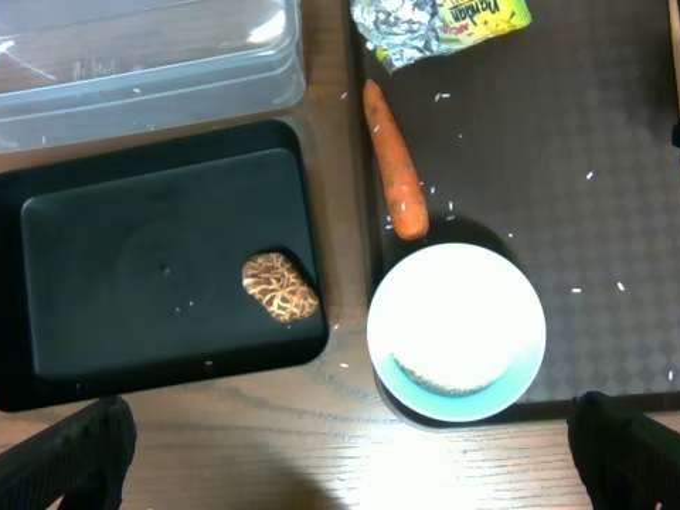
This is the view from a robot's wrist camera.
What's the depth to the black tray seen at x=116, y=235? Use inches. Roughly 15.3 in
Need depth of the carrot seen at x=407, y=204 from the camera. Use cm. Roughly 34.3 cm
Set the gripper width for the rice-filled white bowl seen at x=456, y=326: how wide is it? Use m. Roughly 0.120 m
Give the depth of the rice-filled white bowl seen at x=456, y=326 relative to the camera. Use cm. Roughly 34.6 cm
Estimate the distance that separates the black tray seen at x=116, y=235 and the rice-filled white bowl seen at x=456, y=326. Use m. Roughly 0.290 m
